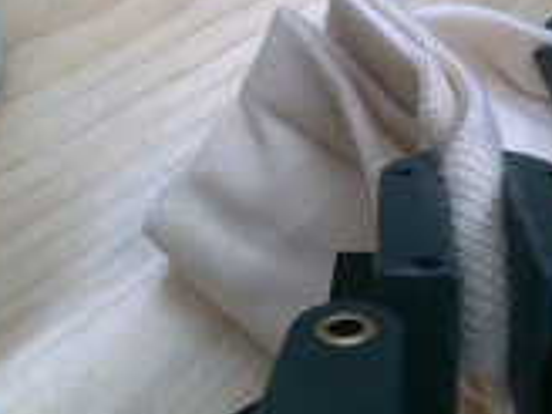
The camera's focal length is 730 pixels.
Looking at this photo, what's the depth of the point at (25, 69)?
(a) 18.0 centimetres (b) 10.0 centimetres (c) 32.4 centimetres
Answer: (a)
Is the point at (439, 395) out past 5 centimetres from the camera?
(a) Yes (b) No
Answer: (a)
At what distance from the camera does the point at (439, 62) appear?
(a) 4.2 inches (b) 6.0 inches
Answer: (a)
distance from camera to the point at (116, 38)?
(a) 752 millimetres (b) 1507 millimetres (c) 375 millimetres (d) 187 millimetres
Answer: (d)
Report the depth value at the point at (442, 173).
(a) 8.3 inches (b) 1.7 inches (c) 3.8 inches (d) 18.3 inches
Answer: (c)
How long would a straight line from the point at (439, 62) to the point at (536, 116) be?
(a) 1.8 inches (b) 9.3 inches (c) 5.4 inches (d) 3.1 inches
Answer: (d)
